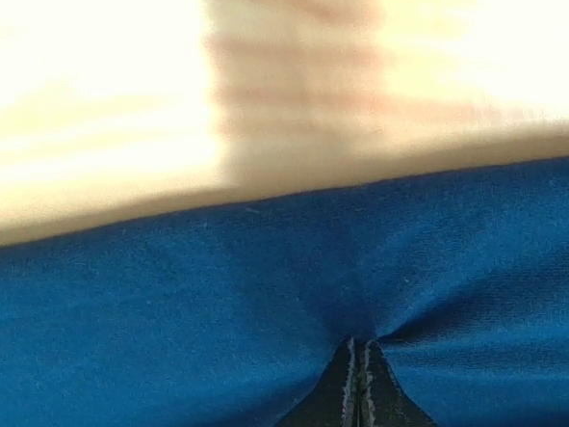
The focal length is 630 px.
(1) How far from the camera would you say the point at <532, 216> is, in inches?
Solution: 4.5 inches
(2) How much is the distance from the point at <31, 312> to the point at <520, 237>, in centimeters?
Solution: 10.4 centimeters
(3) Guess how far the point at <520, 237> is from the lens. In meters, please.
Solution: 0.117 meters
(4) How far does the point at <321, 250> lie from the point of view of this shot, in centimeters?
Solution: 12.4 centimeters
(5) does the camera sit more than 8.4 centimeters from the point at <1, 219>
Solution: yes
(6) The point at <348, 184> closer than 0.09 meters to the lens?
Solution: no
